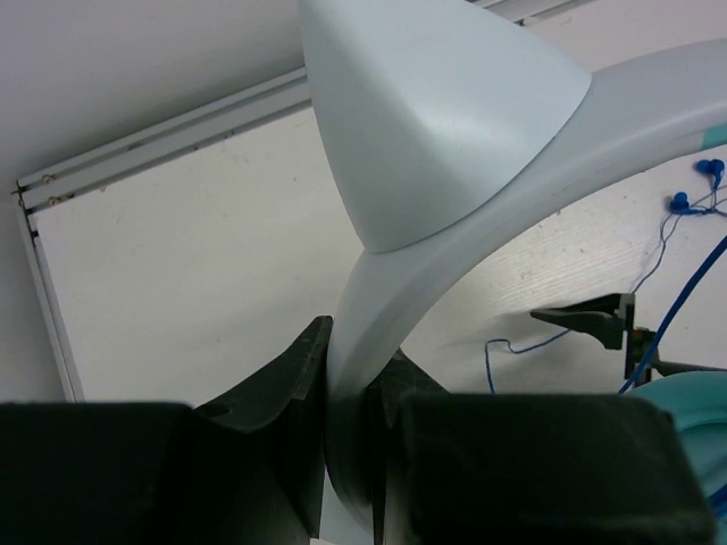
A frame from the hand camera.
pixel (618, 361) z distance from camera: 449 millimetres.
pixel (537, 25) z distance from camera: 483 millimetres.
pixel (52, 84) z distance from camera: 438 millimetres.
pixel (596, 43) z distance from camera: 474 millimetres.
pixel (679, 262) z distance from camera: 451 millimetres.
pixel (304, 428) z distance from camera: 85 millimetres.
